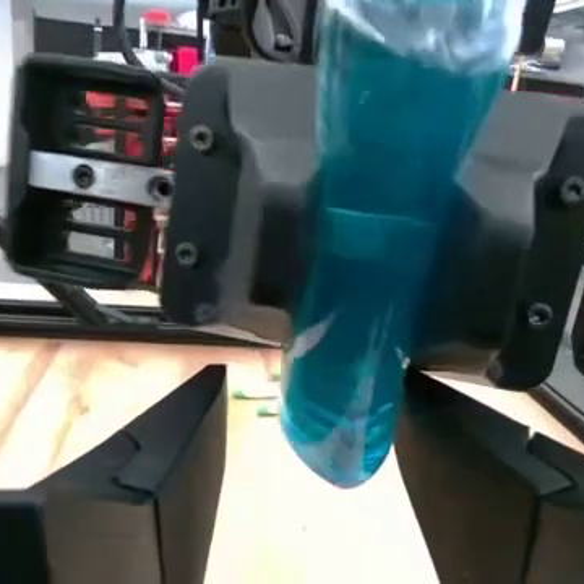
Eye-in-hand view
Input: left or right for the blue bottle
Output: right
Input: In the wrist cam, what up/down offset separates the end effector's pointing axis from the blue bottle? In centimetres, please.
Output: up 6.1 cm
